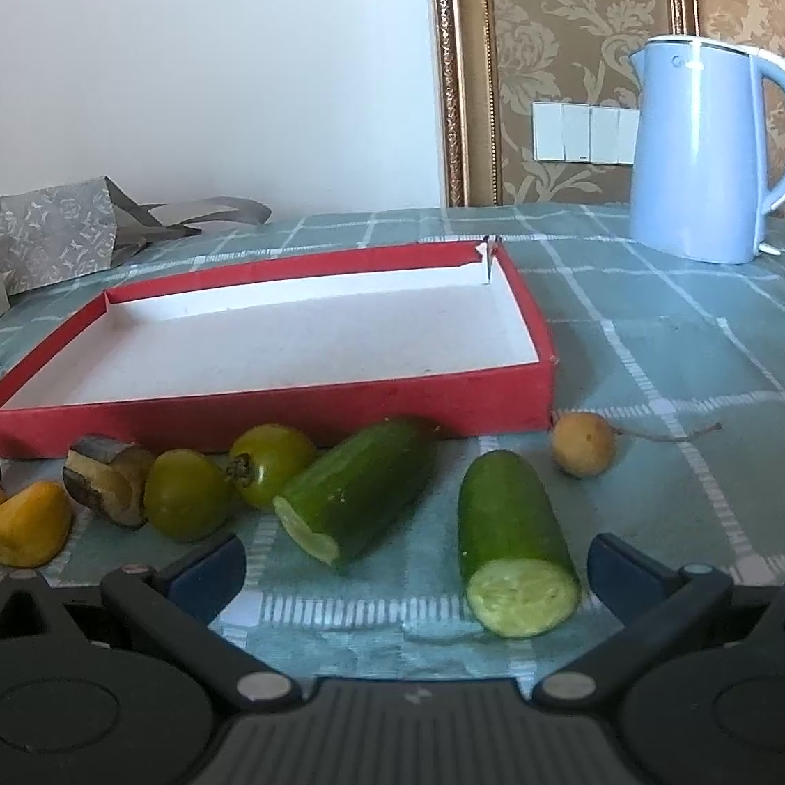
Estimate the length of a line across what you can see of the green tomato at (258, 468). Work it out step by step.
Actual size ≈ 3.2 cm
Edge pixels: (238, 492), (293, 429)
Size in the image = √((293 − 238)² + (492 − 429)²) = 84 px
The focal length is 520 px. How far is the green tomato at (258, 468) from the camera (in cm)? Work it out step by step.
Depth = focal length × actual size / size in the image = 520 × 3.2 / 84 = 19.8 cm
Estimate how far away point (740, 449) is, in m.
0.210
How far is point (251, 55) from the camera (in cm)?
65.2
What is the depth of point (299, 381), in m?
0.278
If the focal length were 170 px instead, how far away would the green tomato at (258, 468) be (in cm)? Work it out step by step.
Depth = focal length × actual size / size in the image = 170 × 3.2 / 84 = 6.5 cm
